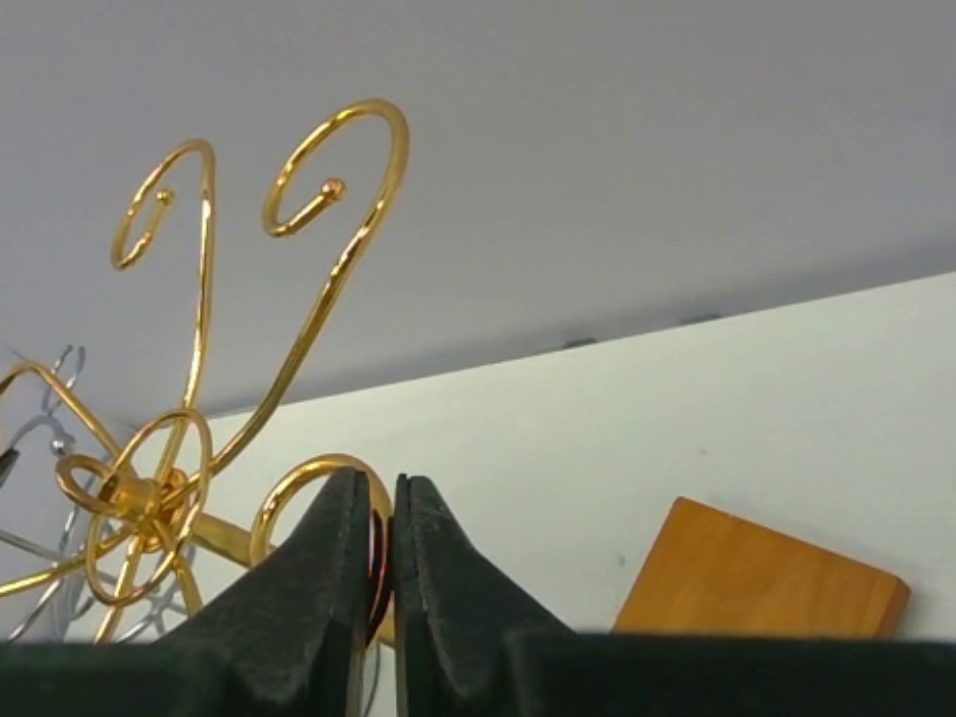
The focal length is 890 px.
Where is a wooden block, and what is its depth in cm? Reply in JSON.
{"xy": [732, 577], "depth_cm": 44.3}
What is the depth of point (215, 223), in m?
0.61
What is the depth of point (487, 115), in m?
0.47
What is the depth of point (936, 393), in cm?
44.2
